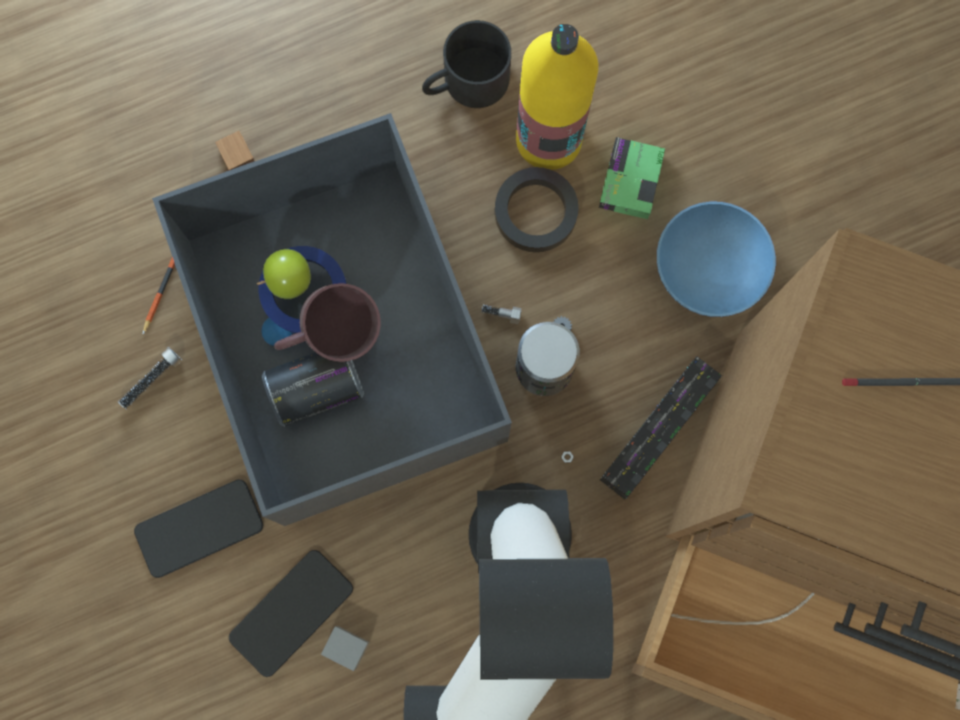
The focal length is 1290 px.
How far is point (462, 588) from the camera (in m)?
1.602
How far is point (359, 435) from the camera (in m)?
1.635
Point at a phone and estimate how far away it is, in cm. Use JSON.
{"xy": [198, 528], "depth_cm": 160.7}
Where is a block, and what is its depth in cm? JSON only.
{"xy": [234, 151], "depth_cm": 168.5}
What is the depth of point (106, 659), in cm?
158.5
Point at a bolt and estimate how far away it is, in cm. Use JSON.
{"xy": [504, 313], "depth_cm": 165.4}
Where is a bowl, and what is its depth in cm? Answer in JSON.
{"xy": [715, 259], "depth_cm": 168.0}
